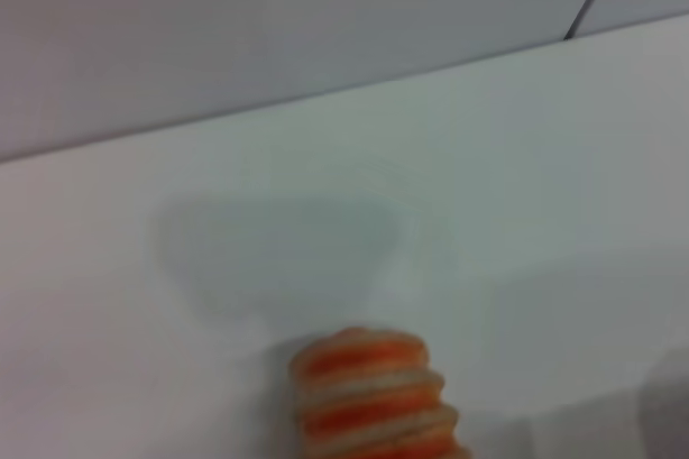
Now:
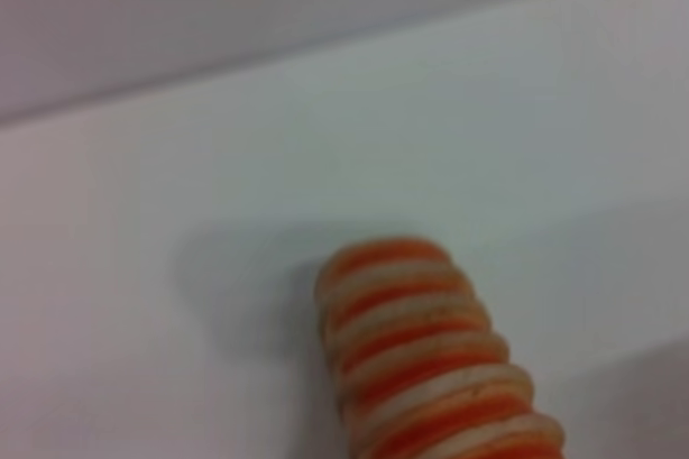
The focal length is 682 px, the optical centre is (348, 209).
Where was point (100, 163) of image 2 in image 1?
[69, 217]
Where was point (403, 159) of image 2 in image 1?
[357, 221]
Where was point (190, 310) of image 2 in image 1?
[150, 363]
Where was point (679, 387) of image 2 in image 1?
[601, 447]
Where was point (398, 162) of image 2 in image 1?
[353, 223]
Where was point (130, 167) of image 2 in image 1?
[98, 222]
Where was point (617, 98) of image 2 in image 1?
[558, 168]
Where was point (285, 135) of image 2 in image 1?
[247, 194]
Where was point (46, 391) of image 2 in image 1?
[11, 439]
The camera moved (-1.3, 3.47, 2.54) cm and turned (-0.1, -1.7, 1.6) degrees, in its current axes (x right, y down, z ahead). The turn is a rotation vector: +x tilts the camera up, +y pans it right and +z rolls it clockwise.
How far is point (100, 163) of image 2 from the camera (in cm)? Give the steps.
Match in image 1: (69, 217)
Lens distortion: small
Without the rotation = (69, 217) rotated by (0.1, 1.7, -1.6) degrees = (93, 223)
Disparity in y = 223 − 163 = 60 px
Pixels from centre = 223 − 209 = 14 px
Depth = (focal length × move down − pixels from centre × move ahead) ÷ disparity = (682 × 3.47 − 14 × 2.54) ÷ 60 = (2366.54 − 35.56) ÷ 60 = 2330.98 ÷ 60 = 38.8 cm
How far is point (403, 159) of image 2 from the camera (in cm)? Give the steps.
Match in image 1: (357, 221)
Lens distortion: small
Without the rotation = (357, 221) rotated by (0.1, 1.7, -1.6) degrees = (378, 219)
Disparity in y = 219 − 159 = 60 px
Pixels from centre = 219 − 209 = 10 px
Depth = (focal length × move down − pixels from centre × move ahead) ÷ disparity = (682 × 3.47 − 10 × 2.54) ÷ 60 = (2366.54 − 25.4) ÷ 60 = 2341.14 ÷ 60 = 39.0 cm
